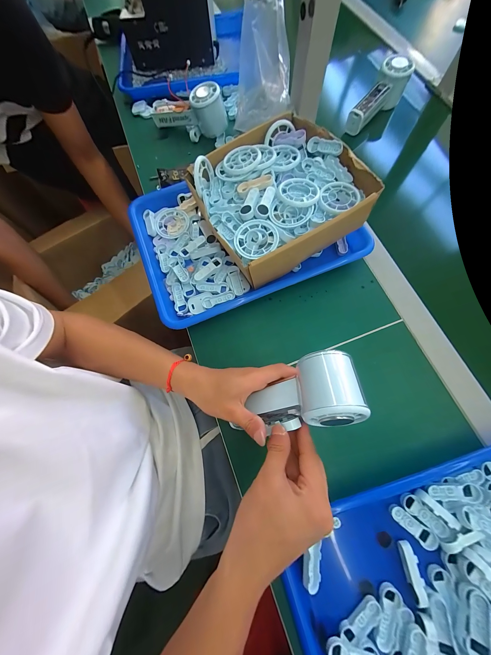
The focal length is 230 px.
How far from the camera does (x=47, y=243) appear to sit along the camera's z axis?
0.66 metres

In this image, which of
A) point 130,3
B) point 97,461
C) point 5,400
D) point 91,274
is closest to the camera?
point 5,400

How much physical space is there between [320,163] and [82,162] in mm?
640

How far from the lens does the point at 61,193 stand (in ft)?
3.37

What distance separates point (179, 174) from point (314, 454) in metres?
0.47

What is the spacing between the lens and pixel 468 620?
215mm

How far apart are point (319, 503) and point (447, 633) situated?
0.21m

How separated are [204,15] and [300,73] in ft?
0.94

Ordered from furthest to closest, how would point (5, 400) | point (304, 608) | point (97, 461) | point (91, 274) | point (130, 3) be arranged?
point (91, 274), point (130, 3), point (304, 608), point (97, 461), point (5, 400)

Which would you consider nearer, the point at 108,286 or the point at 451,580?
the point at 451,580

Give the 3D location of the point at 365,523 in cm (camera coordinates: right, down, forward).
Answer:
(13.6, 22.3, 26.4)

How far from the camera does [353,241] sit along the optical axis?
35.6cm

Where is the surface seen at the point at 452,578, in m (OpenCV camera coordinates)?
(0.212, 0.256, 0.236)

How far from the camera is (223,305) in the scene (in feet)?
1.09

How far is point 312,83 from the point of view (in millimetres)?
376

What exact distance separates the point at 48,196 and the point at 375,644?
1.53 m

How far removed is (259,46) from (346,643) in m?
0.76

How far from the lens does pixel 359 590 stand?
246mm

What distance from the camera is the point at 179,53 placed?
504mm

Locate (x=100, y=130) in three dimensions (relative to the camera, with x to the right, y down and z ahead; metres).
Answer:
(-0.450, -0.609, 0.717)

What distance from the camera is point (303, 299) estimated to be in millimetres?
355

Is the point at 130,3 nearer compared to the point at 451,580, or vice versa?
the point at 451,580

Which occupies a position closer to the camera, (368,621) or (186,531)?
(368,621)
